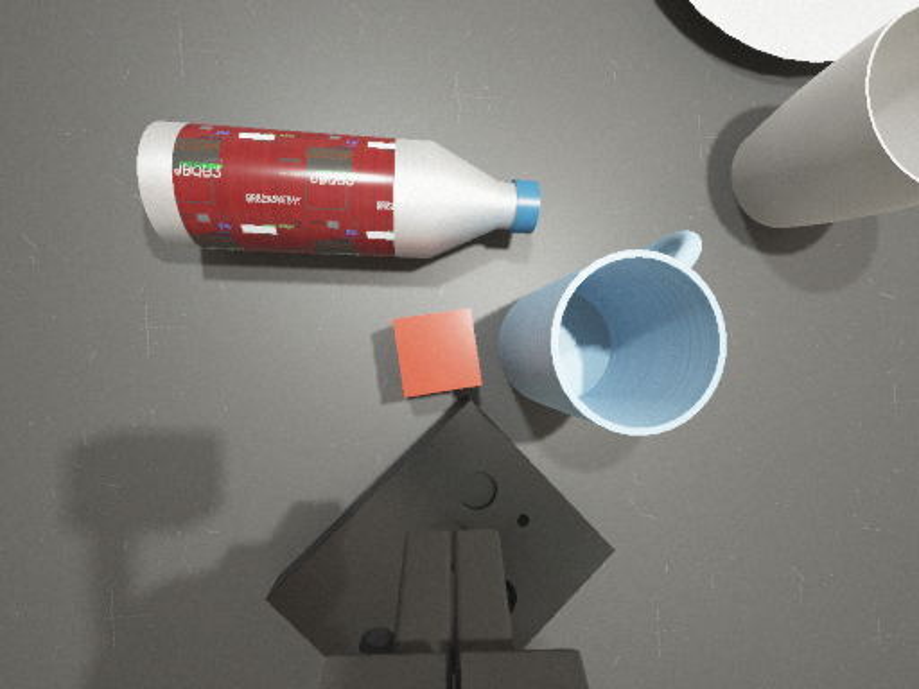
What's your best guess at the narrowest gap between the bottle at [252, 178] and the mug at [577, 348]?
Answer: 31 millimetres
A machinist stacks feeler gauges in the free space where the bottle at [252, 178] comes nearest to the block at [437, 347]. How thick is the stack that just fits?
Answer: 33 millimetres
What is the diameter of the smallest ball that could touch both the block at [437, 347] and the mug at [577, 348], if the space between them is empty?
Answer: 21 millimetres
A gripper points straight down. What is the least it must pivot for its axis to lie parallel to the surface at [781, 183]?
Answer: 7 degrees
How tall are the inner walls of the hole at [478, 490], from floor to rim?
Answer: 6 millimetres
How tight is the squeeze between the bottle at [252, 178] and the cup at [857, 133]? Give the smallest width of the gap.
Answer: 147 millimetres
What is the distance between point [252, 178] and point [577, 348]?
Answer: 211 millimetres
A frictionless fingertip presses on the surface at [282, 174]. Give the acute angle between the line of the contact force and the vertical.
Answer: 3 degrees
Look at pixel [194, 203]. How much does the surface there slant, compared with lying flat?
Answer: 32 degrees
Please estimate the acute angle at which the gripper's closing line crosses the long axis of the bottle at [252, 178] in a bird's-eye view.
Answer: 1 degree
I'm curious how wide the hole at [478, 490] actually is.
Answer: 23 millimetres
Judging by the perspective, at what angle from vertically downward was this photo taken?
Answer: 7 degrees
